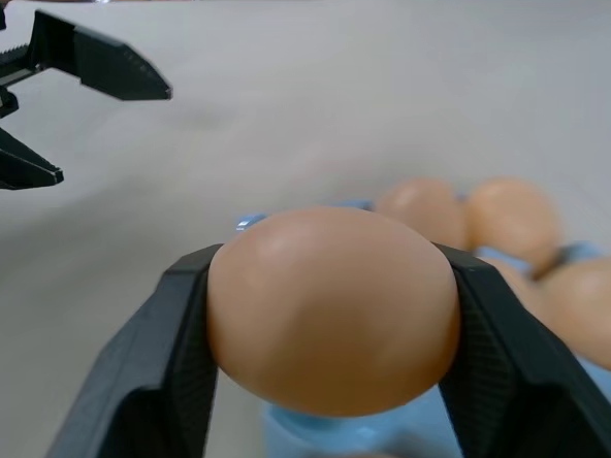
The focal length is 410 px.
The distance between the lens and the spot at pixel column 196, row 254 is 9 centimeters.
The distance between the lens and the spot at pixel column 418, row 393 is 7 centimeters.
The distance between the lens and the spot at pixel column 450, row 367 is 8 centimeters.
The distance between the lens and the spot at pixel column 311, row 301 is 7 centimeters.
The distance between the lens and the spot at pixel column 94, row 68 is 20 centimeters.
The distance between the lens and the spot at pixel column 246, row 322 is 7 centimeters.
